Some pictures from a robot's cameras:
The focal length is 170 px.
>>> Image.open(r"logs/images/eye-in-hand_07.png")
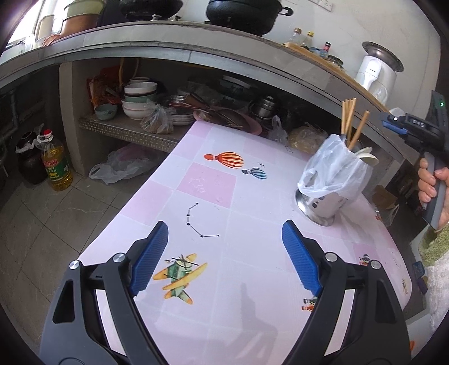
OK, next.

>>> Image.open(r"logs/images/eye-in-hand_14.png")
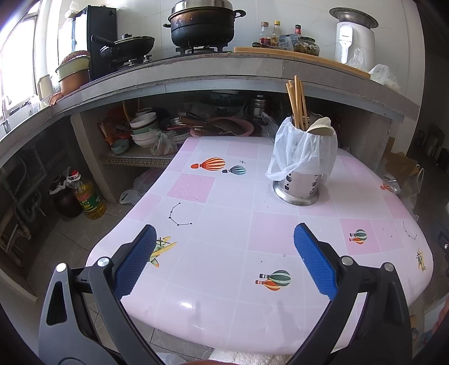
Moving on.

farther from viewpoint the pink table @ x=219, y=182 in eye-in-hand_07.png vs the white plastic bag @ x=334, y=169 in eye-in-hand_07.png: The pink table
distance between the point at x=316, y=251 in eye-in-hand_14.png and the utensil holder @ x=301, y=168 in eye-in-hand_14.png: 24.3 centimeters
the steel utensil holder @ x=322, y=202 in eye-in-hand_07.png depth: 30.9 centimeters
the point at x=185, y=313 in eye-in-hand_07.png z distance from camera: 13.4 centimeters
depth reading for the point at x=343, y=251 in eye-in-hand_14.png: 25.1 centimeters
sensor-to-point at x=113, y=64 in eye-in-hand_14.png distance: 56.9 centimeters
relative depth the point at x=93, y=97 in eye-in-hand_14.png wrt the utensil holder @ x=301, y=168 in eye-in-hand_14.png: 19.7 centimeters
